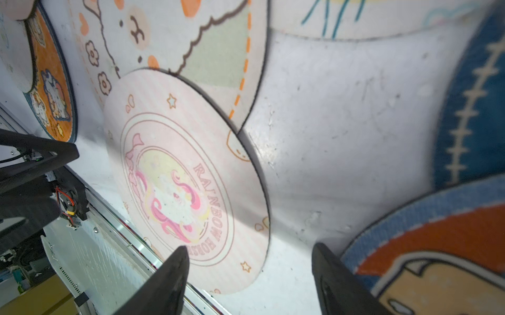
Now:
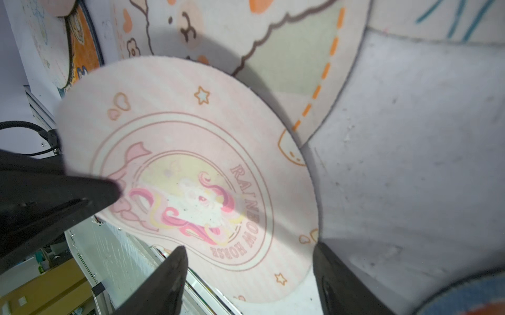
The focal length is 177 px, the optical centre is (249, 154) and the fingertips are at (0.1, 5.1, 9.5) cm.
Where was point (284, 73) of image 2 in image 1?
[216, 69]
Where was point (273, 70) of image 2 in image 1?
[208, 67]
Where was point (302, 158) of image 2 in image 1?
[245, 154]
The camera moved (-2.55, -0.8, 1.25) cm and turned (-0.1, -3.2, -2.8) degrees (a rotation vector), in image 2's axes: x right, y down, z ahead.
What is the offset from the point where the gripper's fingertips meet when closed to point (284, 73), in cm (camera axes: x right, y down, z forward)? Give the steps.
Match in image 1: (216, 69)
Lens distortion: small
Corrected for the turn = (216, 69) rotated by (0.1, 3.2, 2.8) degrees = (230, 68)
Disparity in x = 230 - 284 = -54 px
Pixels from centre = 230 - 249 = -19 px
Depth = (focal length * move right - pixels from centre * move ahead) / disparity = (177 * (-2.55) - (-19) * 1.25) / (-54) = (-451.35 - (-23.75)) / (-54) = -427.6 / (-54) = 7.9 cm
Right of the camera: about 1.6 cm
Down from the camera: about -3.4 cm
From the fingertips = (right, down, depth) - fingertips = (1.6, -3.4, 7.9) - (0.1, 5.1, 9.5) = (1.5, -8.5, -1.6) cm
Would the fingertips close on that exact spot? no
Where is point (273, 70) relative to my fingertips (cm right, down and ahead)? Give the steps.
Match in image 1: (208, 67)
Lens distortion: small
Corrected for the turn = (208, 67) rotated by (0.1, 3.2, 2.8) degrees = (223, 66)
Disparity in x = 223 - 273 = -50 px
Pixels from centre = 223 - 249 = -26 px
Depth = (focal length * move right - pixels from centre * move ahead) / disparity = (177 * (-2.55) - (-26) * 1.25) / (-50) = (-451.35 - (-32.5)) / (-50) = -418.85 / (-50) = 8.4 cm
Right of the camera: about 1.1 cm
Down from the camera: about -3.7 cm
From the fingertips = (right, down, depth) - fingertips = (1.1, -3.7, 8.4) - (0.1, 5.1, 9.5) = (1.0, -8.8, -1.1) cm
Would the fingertips close on that exact spot? no
